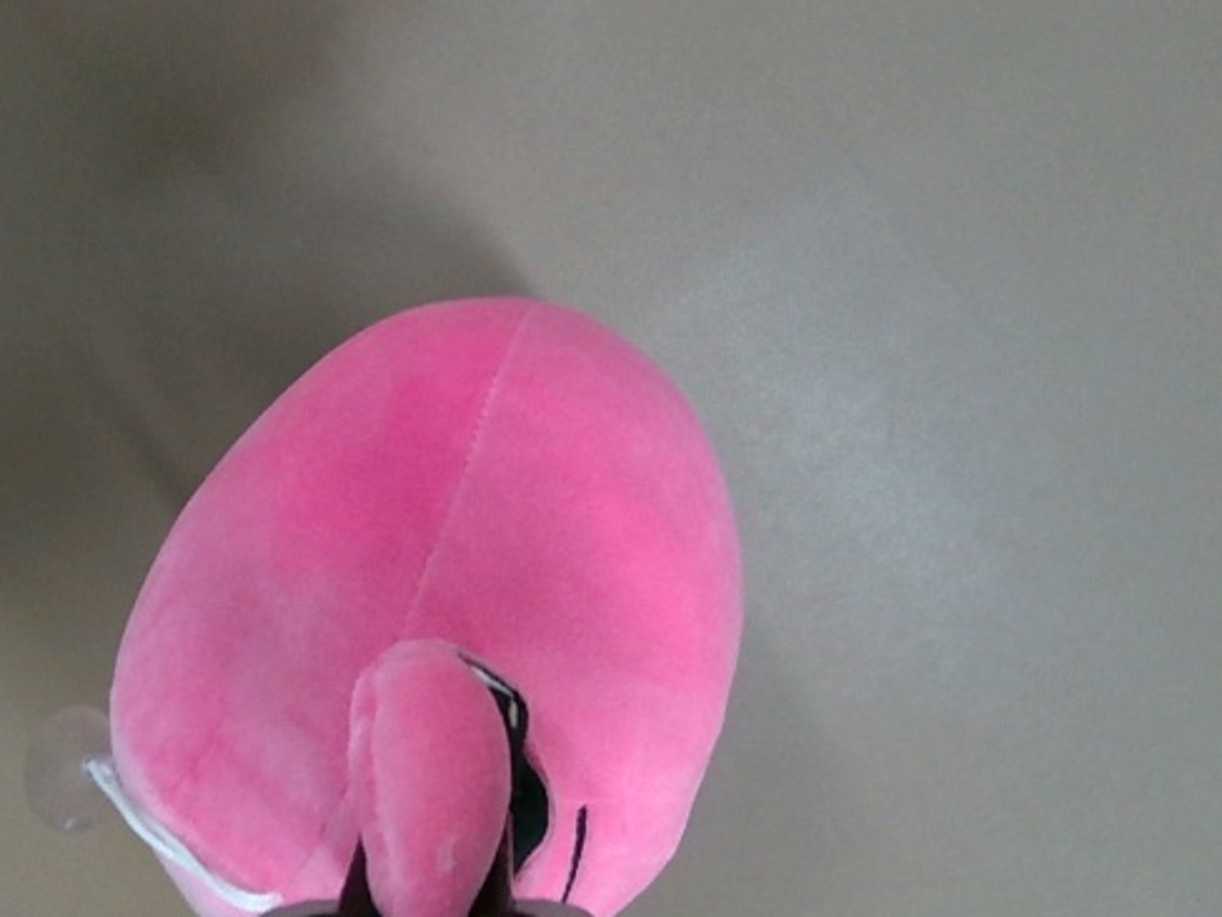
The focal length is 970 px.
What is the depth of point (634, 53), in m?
0.393
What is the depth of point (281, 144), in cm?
41.6
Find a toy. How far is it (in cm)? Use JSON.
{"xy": [477, 507], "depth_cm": 20.0}
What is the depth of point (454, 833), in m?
0.137
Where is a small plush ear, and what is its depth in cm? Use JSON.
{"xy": [431, 762], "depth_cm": 14.5}
